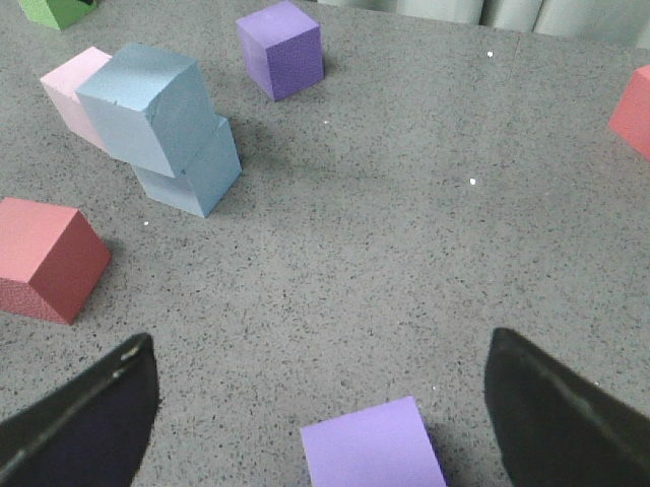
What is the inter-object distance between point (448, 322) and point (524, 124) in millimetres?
221

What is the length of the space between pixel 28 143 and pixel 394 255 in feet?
1.210

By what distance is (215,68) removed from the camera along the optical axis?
54.3cm

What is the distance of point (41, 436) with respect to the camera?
0.074m

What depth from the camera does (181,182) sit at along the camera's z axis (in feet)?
1.273

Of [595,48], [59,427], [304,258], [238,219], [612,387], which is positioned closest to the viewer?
[59,427]

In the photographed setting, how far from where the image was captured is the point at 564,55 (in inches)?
20.45

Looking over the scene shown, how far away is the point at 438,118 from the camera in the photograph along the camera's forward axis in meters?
0.475

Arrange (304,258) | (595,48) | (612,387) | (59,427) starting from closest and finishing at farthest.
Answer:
1. (59,427)
2. (612,387)
3. (304,258)
4. (595,48)

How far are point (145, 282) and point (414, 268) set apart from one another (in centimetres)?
20.5

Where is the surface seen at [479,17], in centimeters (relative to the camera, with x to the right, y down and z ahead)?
(18.0, -24.4, 57.4)

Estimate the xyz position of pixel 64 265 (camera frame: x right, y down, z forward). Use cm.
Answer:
(-17.7, 2.3, 34.7)

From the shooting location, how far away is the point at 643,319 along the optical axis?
1.124 ft

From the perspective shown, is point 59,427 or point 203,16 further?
point 203,16

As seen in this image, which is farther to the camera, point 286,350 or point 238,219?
point 238,219

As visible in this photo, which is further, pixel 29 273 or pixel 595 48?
pixel 595 48

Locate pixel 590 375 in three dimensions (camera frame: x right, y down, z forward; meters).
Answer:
(0.171, 0.092, 0.321)

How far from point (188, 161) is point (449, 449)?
26.2 centimetres

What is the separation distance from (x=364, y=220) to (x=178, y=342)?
0.557 feet

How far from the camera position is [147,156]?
13.94 inches

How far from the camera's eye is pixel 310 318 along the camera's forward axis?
1.172 ft

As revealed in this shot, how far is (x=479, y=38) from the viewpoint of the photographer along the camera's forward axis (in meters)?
0.546

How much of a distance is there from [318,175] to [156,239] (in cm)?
14.7
